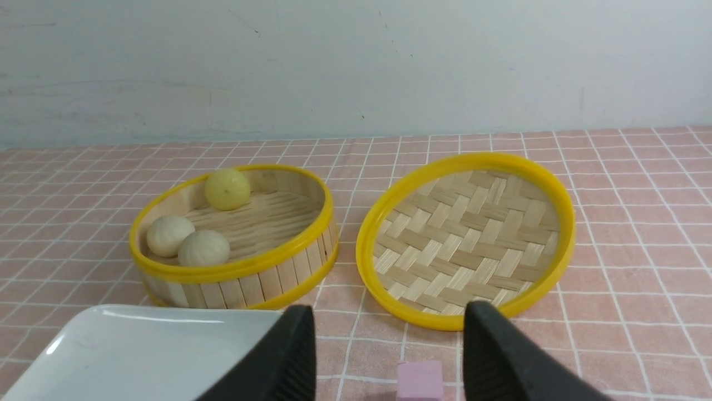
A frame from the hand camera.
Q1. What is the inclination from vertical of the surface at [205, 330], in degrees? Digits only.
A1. 69

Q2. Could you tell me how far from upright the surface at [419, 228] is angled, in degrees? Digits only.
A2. 69

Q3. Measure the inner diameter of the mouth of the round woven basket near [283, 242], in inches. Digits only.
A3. 8

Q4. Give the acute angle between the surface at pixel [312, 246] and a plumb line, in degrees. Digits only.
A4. 0

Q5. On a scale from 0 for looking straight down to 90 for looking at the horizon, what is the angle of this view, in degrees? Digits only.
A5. 60

